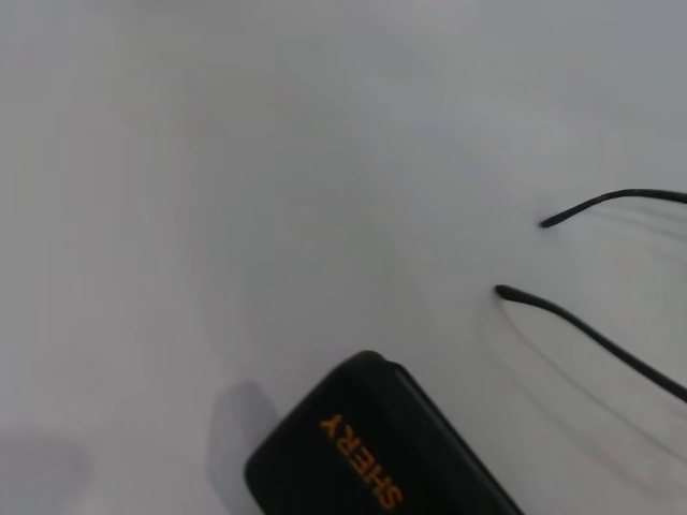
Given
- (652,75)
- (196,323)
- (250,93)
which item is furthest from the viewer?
(652,75)

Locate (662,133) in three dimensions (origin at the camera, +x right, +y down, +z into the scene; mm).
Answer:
(211, -82, 428)

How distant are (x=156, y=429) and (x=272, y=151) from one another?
0.491 feet

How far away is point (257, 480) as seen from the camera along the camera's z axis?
8.53 inches

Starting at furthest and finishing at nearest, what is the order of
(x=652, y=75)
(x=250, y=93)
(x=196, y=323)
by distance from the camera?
(x=652, y=75), (x=250, y=93), (x=196, y=323)

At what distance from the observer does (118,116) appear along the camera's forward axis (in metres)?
0.312

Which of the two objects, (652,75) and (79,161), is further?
(652,75)

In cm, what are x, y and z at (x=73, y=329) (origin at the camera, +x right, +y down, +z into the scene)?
(-10.0, 2.7, 25.2)

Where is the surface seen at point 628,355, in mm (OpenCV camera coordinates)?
(140, 46, 317)

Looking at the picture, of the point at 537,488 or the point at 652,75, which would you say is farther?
the point at 652,75

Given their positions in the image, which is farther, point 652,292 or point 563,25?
point 563,25

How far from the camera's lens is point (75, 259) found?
0.877 feet

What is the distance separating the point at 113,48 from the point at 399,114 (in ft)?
0.508

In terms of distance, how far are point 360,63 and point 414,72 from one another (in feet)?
0.113

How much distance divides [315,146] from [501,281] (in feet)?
0.383

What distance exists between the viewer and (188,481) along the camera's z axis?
0.769ft

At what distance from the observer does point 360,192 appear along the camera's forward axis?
330mm

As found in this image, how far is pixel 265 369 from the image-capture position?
0.867 ft

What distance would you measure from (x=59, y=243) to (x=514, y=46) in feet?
1.024

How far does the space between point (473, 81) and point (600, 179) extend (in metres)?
0.096

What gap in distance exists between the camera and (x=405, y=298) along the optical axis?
30.2 cm

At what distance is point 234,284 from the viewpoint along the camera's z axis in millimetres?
281

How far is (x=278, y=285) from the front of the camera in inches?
11.30
